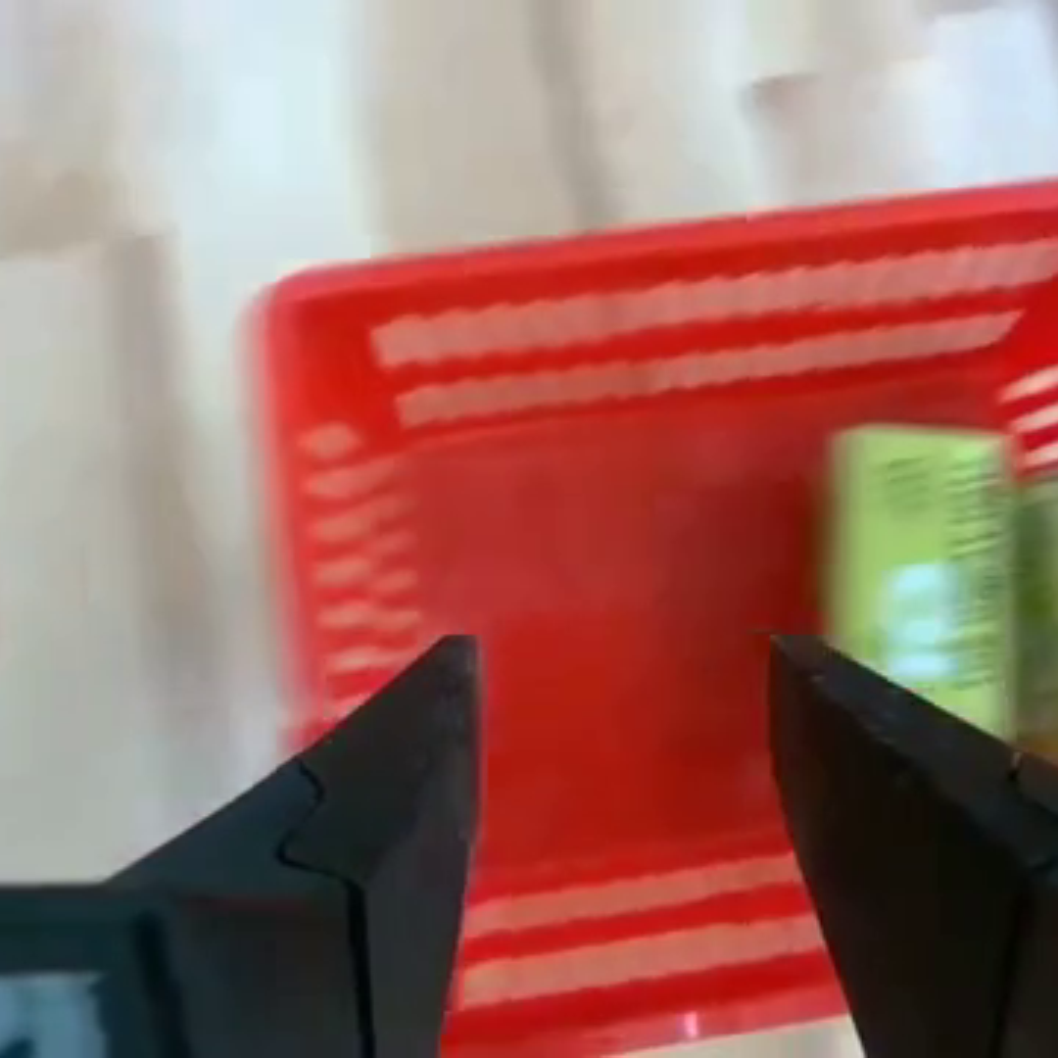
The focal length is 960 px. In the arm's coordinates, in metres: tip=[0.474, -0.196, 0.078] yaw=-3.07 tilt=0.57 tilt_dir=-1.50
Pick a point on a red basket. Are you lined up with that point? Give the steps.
Red basket: pixel (562, 407)
Spot straight below the gripper: (607, 709)
Gap right in the image ≈ -0.009 m
Gap up in the image ≈ 0.058 m
Image right, in the arm's axes = (cos(yaw), sin(yaw)) = (cos(-3.07), sin(-3.07)) = (-0.997, -0.072)
Image up, in the arm's axes = (-sin(yaw), cos(yaw)) = (0.072, -0.997)
Move = gap right × image right + gap up × image up = -0.009 × (-0.997, -0.072) + 0.058 × (0.072, -0.997) = (0.013, -0.057) m
New position = tip + move = (0.474, -0.196) + (0.013, -0.057) = (0.487, -0.253) m
Distance to move = √(0.013² + (-0.057)²) = 0.058 m
Lined up (within 0.02 m)? 0.058 ≥ 0.02, so no
